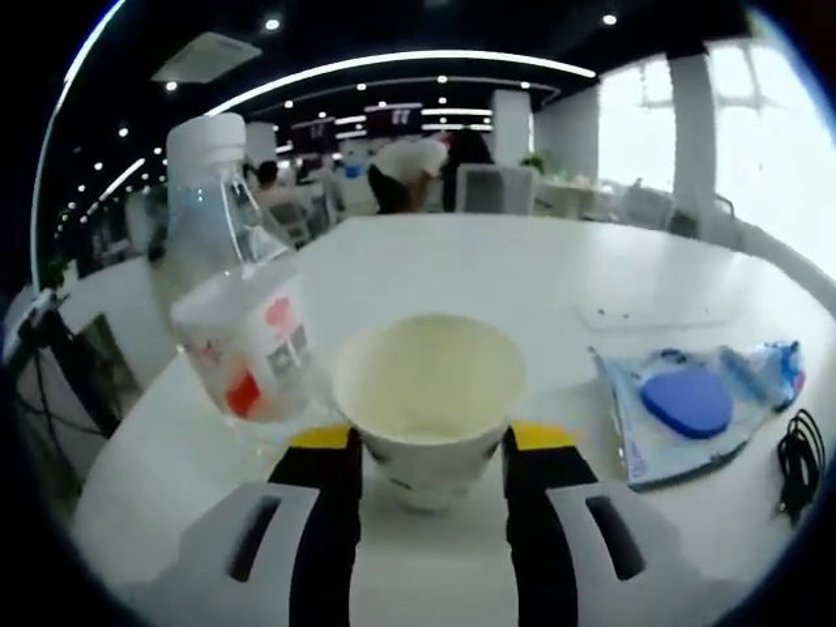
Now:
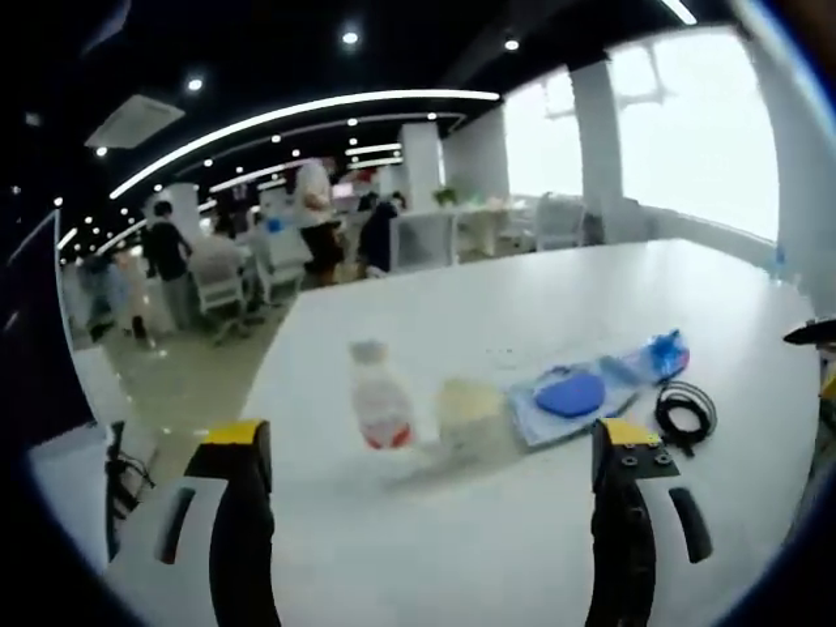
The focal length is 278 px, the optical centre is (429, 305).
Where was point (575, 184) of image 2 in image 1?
[666, 179]
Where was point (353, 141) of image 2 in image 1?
[442, 101]
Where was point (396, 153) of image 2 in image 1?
[486, 120]
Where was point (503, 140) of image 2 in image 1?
[596, 122]
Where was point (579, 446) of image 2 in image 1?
[694, 494]
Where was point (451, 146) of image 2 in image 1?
[542, 121]
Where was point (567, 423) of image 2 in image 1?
[686, 448]
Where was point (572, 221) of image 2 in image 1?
[661, 213]
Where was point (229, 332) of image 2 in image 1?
hidden
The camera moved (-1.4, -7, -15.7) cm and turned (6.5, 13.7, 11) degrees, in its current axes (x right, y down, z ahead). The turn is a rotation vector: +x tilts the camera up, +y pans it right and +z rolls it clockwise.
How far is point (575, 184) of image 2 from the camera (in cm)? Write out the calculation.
In image 1: (666, 179)
Lens distortion: too large to triangulate
Depth by eye ≈ 280.7 cm
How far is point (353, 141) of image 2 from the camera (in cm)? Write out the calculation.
In image 1: (442, 101)
Lens distortion: too large to triangulate
Depth by eye ≈ 520.3 cm
